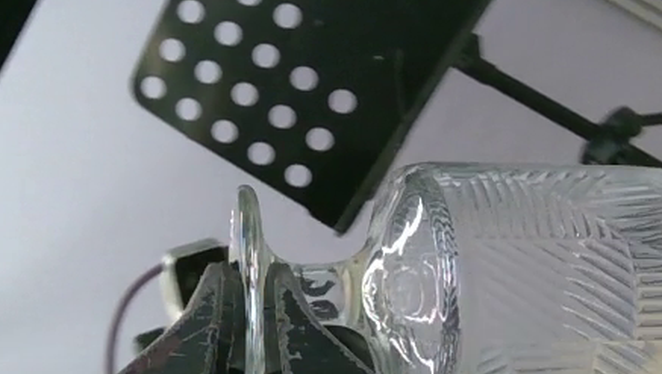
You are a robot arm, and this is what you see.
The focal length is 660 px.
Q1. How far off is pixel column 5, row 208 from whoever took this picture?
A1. In camera coordinates, pixel column 5, row 208 has a depth of 86.3cm.

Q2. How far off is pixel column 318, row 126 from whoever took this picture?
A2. In camera coordinates, pixel column 318, row 126 has a depth of 63.5cm.

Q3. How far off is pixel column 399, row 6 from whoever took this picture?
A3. In camera coordinates, pixel column 399, row 6 has a depth of 59.5cm.

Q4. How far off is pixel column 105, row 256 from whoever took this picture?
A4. In camera coordinates, pixel column 105, row 256 has a depth of 87.4cm.

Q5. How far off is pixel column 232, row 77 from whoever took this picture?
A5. In camera coordinates, pixel column 232, row 77 has a depth of 63.5cm.

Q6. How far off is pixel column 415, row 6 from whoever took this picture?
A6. In camera coordinates, pixel column 415, row 6 has a depth of 59.2cm.

